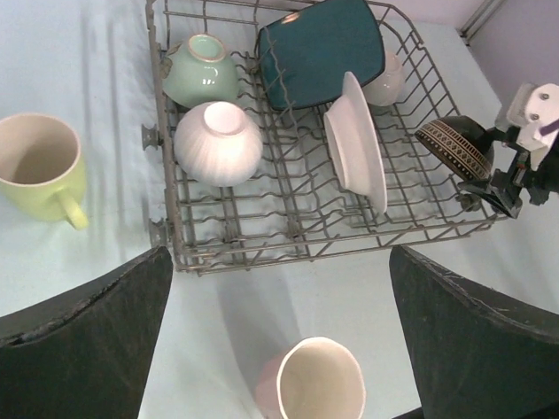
Q: Would cropping away the right half of the photo leave the pale yellow-green mug @ (28, 144) in it?
(A) no
(B) yes
A: (B) yes
Q: Does a band rising from the image's bottom edge touch the pink mug @ (310, 387) before it touches the pale yellow-green mug @ (28, 144)?
(A) yes
(B) no
A: (A) yes
Q: If this photo were flipped top to bottom, which half would the pale yellow-green mug @ (28, 144) appear in, left or right?
(A) right
(B) left
A: (B) left
